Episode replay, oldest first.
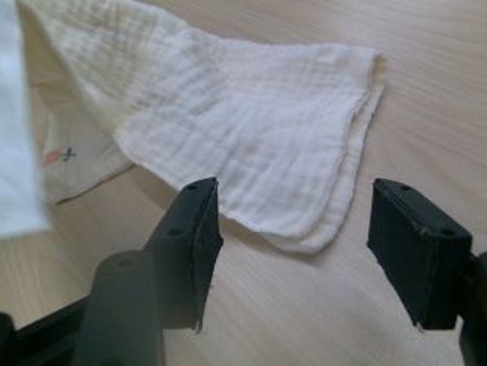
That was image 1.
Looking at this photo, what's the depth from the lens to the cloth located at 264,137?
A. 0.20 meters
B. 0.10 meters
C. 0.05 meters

A

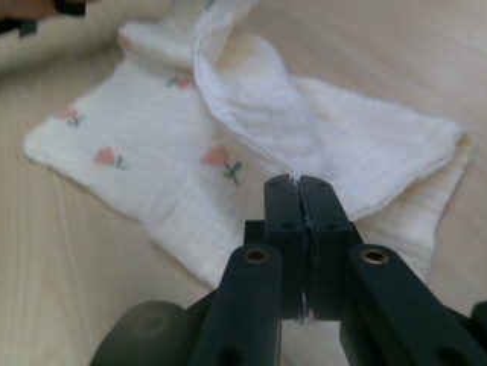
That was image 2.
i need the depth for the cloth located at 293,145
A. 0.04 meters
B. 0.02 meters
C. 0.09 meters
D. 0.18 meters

D

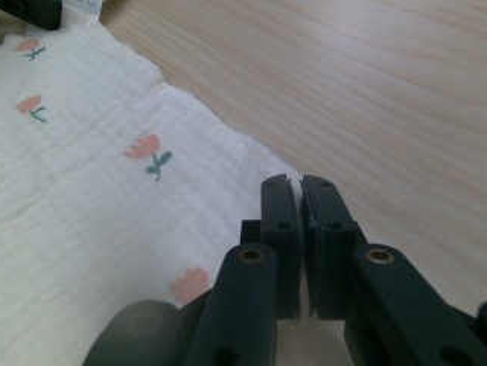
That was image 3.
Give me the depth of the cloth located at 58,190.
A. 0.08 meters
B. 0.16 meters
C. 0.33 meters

B

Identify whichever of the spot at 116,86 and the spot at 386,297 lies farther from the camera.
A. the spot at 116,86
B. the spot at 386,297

A

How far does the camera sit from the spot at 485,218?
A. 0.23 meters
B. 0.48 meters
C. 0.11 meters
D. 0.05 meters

C

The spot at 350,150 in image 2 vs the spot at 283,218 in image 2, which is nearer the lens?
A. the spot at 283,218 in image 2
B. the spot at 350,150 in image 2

A

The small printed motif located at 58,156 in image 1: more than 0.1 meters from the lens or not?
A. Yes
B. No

A

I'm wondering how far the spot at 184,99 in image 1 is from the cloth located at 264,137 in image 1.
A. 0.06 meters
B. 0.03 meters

A

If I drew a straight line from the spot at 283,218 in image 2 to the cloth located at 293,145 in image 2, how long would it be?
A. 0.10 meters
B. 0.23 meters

A

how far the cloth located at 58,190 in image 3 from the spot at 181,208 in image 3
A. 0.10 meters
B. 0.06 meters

B

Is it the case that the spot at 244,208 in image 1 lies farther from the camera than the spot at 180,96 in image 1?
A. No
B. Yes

A

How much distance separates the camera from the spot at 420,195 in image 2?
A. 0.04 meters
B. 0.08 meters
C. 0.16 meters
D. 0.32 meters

C

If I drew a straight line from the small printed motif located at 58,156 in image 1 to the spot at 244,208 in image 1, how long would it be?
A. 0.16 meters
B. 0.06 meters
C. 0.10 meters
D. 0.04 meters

A

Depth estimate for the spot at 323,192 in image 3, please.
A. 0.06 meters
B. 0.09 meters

B

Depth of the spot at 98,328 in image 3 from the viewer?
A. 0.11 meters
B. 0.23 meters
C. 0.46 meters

A

